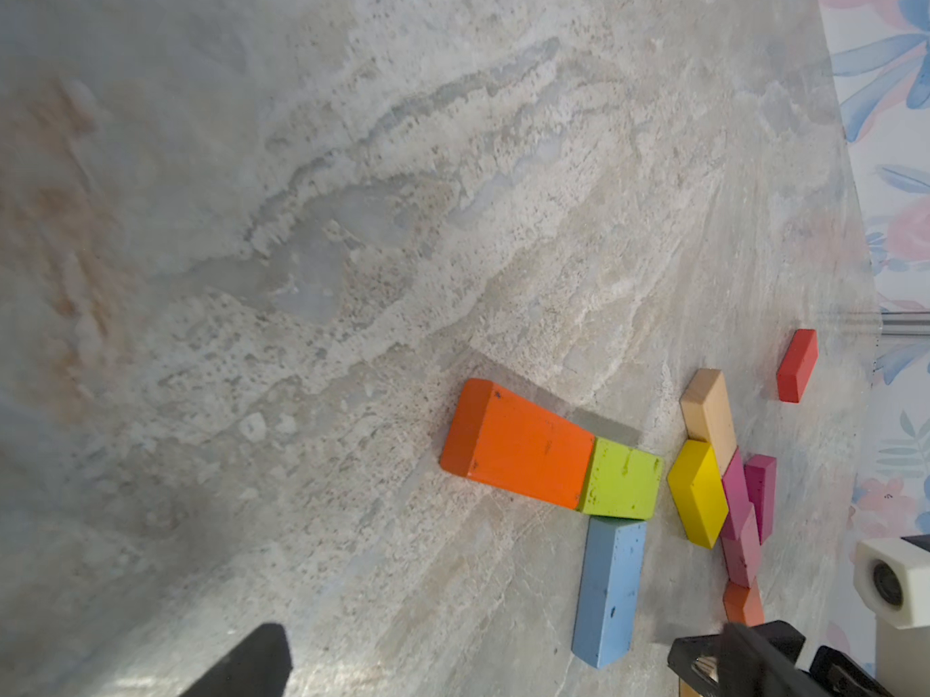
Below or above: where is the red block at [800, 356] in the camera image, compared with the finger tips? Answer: Above.
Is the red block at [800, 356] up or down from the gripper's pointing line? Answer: down
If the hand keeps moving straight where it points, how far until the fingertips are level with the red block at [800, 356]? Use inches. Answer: 11.1
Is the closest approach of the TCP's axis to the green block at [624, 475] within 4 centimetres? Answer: No.
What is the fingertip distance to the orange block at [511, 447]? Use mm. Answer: 60
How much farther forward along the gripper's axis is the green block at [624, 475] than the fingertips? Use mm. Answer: 94
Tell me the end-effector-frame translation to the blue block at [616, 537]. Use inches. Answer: right by 1.9, then down by 2.3, then forward by 3.4
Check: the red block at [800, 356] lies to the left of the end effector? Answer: No.
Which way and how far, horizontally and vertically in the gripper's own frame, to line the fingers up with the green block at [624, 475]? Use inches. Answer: right by 2.0, then down by 1.3
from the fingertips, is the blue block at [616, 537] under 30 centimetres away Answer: Yes.
